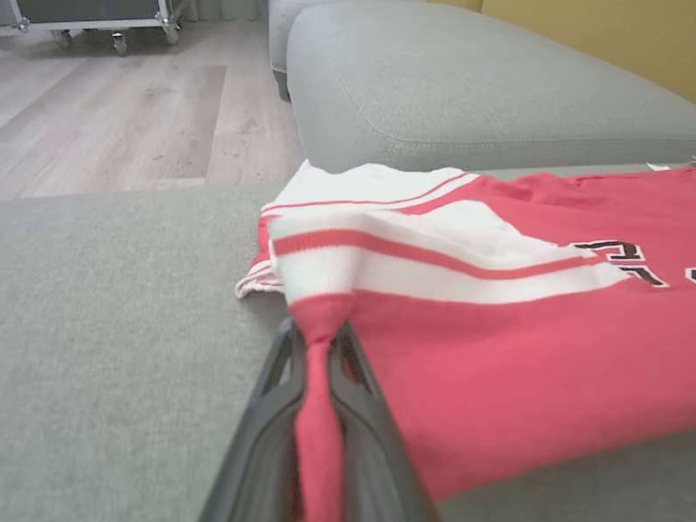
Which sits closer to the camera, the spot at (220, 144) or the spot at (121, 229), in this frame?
The spot at (121, 229)

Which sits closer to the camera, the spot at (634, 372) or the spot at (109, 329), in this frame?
The spot at (634, 372)

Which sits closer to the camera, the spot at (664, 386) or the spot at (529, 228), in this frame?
The spot at (664, 386)

